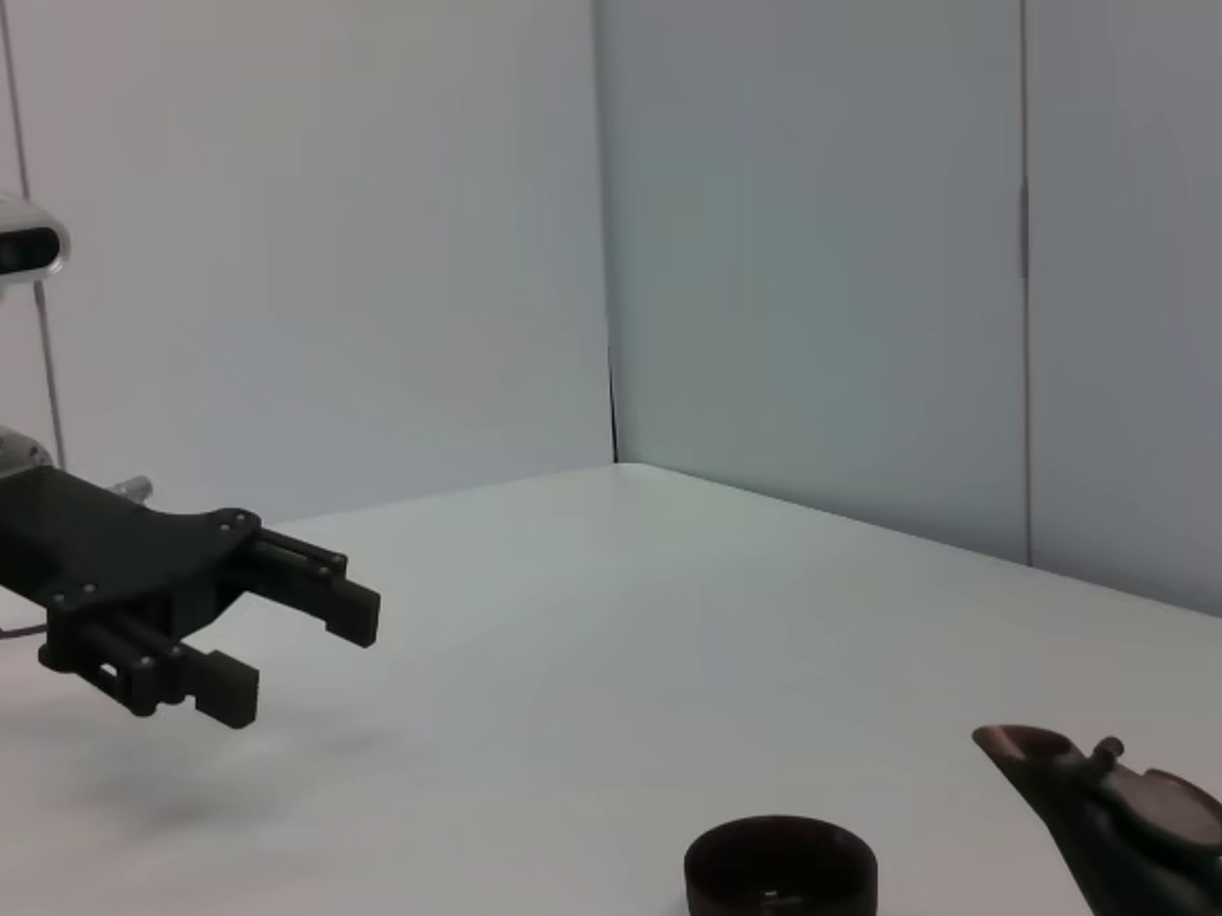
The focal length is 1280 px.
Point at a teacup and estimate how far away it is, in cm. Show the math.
Position in the image: (778, 872)
Opposite edges: (685, 870), (876, 870)
Size in the image = 876 - 685 = 191 px
Physical size ~ 5.3 cm
Distance from the camera = focal length * physical size / size in the image = 1280 * 5.3 / 191 = 35.5 cm
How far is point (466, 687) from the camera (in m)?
0.553
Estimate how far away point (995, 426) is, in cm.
70.6
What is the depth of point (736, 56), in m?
0.836
